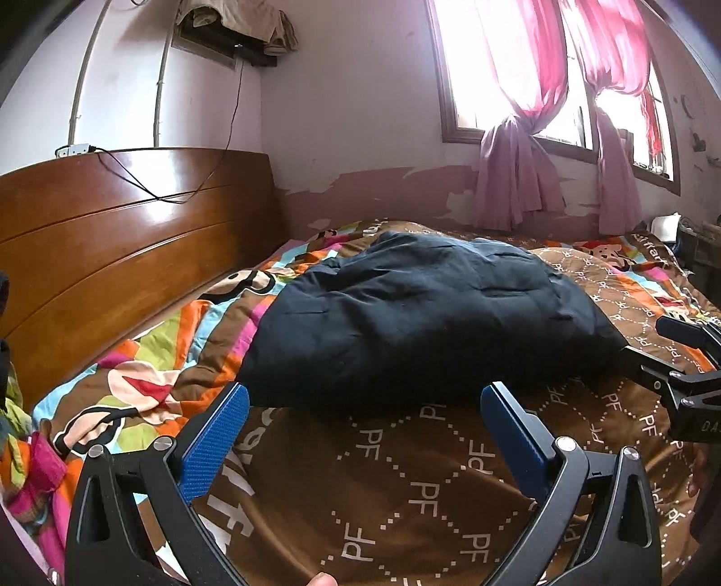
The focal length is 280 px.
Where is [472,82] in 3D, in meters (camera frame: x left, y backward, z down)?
(-0.536, -0.943, -1.074)

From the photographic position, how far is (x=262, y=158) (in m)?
1.142

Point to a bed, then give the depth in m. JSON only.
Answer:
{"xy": [405, 504], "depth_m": 0.180}

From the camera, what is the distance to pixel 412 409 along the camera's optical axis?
254 millimetres

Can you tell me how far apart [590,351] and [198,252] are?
973 mm

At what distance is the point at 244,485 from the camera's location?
201 mm

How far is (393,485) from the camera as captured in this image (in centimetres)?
19.4

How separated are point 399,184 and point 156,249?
1059 mm

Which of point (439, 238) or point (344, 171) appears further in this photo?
point (344, 171)

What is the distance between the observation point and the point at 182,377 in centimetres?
38.1

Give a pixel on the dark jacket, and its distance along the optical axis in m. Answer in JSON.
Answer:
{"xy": [418, 315], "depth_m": 0.256}

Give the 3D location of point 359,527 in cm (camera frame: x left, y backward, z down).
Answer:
(0.2, -16.6, 18.0)

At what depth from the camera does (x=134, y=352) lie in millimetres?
337

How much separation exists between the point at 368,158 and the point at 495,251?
1.075 m

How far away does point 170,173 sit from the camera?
24.02 inches

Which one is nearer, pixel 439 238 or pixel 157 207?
pixel 439 238

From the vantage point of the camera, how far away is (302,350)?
24.7 centimetres

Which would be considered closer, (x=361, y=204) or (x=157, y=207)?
(x=157, y=207)

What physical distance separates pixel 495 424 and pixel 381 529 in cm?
15.3

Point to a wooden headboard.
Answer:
[112, 235]
